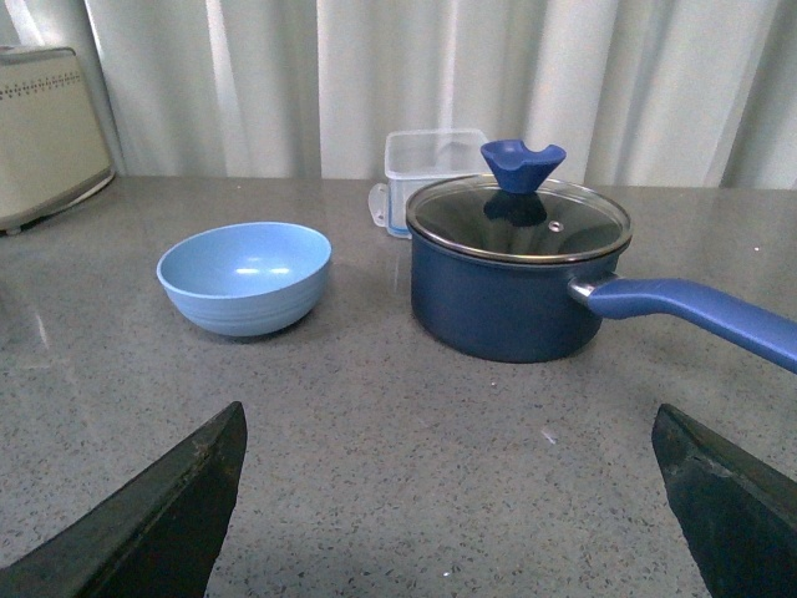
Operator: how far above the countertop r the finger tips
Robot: 157 mm
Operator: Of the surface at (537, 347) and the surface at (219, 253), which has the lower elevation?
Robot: the surface at (537, 347)
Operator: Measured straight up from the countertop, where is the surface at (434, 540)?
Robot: 0 mm
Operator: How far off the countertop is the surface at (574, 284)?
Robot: 72 mm
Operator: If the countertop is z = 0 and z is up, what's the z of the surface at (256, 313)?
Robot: 40 mm
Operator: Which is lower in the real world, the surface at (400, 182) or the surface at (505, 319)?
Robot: the surface at (505, 319)
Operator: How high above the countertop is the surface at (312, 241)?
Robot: 52 mm
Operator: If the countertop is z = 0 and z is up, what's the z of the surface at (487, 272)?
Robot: 77 mm
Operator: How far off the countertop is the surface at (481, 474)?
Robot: 0 mm
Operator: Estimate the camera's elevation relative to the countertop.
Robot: 228 mm
